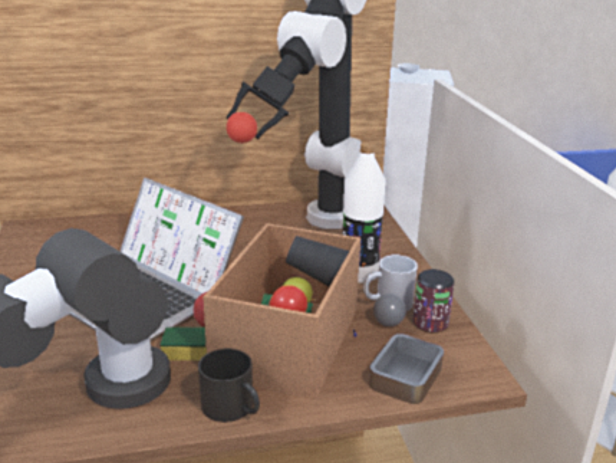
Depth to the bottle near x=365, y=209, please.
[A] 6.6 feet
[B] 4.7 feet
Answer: [B] 4.7 feet
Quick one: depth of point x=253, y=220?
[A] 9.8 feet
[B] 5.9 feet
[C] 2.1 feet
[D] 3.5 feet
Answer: [B] 5.9 feet
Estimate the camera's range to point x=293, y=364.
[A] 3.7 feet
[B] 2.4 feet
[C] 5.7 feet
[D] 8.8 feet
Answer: [A] 3.7 feet
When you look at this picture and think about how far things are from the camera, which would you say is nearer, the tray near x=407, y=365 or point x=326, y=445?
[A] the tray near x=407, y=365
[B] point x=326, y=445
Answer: [A] the tray near x=407, y=365
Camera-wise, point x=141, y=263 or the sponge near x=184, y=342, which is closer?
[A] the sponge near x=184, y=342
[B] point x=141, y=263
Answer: [A] the sponge near x=184, y=342
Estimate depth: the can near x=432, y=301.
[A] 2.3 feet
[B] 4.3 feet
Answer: [B] 4.3 feet
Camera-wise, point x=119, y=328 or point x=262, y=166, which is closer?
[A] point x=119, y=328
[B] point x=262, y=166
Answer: [A] point x=119, y=328
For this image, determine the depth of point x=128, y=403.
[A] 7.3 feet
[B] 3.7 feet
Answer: [B] 3.7 feet
